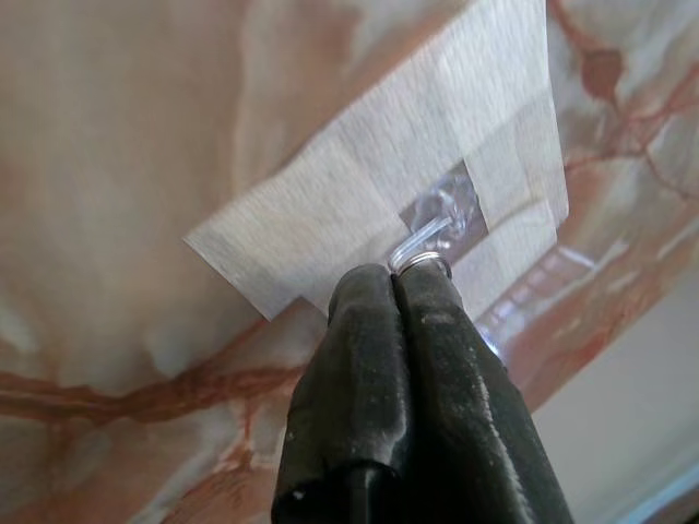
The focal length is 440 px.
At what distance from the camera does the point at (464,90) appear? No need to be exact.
Approx. 11 centimetres.

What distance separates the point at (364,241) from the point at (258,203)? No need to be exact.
Approx. 3 centimetres.

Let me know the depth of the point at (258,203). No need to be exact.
Approx. 10 centimetres.

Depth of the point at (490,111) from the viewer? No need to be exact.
Approx. 11 centimetres.

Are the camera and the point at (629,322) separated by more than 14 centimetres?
Yes.

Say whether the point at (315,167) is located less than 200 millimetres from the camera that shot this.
Yes.

